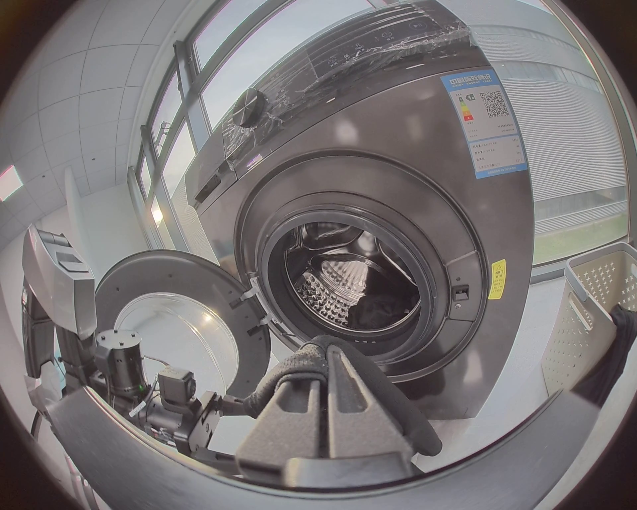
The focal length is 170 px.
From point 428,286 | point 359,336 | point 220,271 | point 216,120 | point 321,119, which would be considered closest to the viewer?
point 321,119

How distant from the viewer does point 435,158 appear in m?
0.139

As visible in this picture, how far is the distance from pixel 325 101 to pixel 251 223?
230mm

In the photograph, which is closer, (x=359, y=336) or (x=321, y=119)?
(x=321, y=119)

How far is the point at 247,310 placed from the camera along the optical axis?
14.02 inches

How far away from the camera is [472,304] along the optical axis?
0.585 feet

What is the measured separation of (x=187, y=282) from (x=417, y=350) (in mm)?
456

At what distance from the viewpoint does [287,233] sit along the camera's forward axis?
0.284 meters

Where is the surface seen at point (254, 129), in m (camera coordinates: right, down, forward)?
(-0.092, -0.179, 0.205)

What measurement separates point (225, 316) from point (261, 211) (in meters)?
0.239

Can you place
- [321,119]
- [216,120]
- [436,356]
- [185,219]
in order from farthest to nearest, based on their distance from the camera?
[185,219] > [216,120] > [436,356] > [321,119]

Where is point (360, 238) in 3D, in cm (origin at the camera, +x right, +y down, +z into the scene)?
(13.0, -5.0, 52.5)

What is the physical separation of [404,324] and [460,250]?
21.0 cm

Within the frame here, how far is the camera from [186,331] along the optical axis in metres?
0.278

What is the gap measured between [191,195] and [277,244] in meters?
0.262

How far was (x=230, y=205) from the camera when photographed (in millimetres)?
302

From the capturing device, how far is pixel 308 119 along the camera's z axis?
17.5cm

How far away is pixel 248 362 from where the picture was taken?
1.177 ft

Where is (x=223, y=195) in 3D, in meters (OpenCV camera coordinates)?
(-0.185, -0.115, 0.299)

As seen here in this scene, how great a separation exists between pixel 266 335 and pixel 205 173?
38.7 cm

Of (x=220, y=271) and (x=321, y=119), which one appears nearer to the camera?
(x=321, y=119)

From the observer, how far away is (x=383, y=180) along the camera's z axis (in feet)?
0.588
